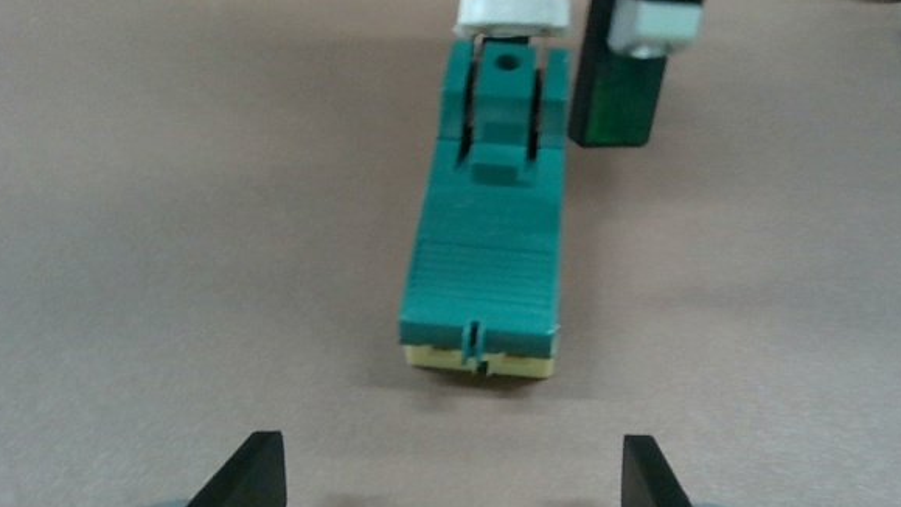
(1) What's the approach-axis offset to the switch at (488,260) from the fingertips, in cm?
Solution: 1.0 centimeters
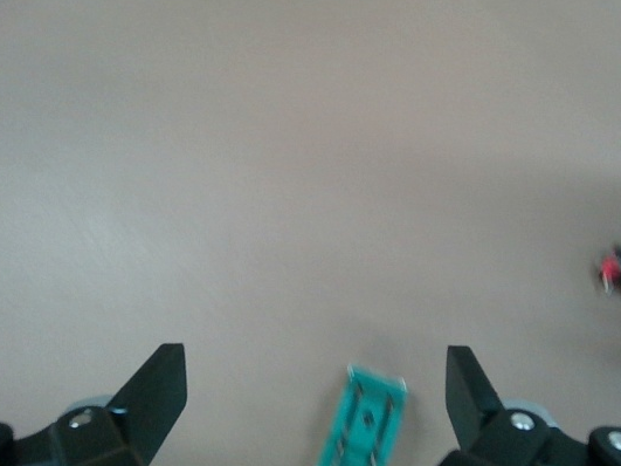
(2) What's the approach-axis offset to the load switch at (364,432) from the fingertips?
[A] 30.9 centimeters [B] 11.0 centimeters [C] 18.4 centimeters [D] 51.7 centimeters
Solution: [B]
